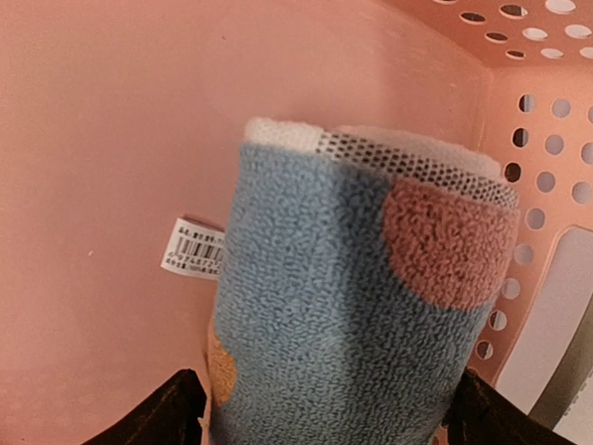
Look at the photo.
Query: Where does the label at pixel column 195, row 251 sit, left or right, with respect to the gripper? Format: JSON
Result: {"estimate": "left"}
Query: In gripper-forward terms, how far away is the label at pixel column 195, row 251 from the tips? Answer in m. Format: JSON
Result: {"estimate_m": 0.016}
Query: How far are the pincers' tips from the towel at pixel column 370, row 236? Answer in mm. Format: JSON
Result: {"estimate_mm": 60}
